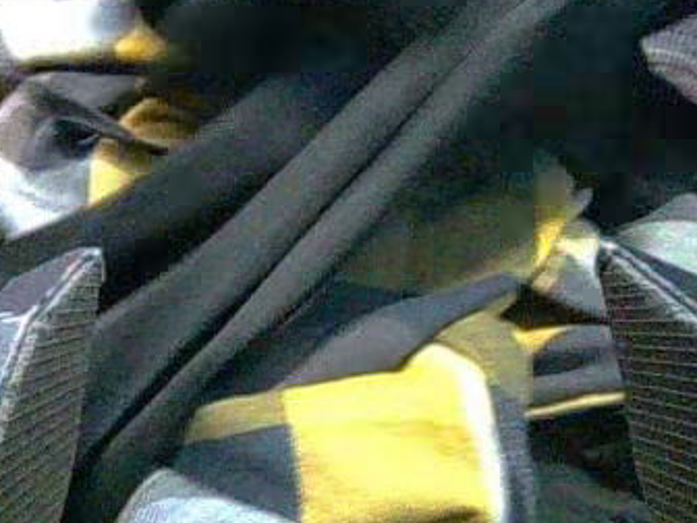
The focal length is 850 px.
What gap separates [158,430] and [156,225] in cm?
5.0

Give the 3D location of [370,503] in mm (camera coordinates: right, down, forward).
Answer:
(3, 37, 137)

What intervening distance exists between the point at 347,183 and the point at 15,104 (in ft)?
0.449

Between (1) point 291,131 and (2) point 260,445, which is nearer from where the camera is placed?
(2) point 260,445

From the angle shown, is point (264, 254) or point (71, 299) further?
point (264, 254)

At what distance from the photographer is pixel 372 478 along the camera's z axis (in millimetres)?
140

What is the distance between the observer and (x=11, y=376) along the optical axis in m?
0.079

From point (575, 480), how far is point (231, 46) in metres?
0.121

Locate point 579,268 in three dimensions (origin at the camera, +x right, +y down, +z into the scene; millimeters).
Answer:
(48, 1, 189)

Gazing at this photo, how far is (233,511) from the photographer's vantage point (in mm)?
135

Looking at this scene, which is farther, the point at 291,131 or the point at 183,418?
the point at 291,131

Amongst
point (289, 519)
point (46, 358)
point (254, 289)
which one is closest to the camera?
point (46, 358)

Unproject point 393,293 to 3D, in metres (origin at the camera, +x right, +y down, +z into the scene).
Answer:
(0.008, 0.006, 0.173)

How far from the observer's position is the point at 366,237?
17.1cm

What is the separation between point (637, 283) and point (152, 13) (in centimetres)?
14.3

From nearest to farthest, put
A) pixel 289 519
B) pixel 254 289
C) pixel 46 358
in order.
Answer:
1. pixel 46 358
2. pixel 289 519
3. pixel 254 289

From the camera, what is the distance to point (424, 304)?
0.536 feet

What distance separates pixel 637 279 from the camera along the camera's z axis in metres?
0.104

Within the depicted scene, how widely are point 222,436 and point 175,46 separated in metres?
0.098

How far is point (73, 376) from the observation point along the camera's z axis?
0.319 ft

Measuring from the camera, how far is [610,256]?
0.111 meters

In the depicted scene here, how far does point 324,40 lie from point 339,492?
0.337ft

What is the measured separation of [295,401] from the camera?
149mm
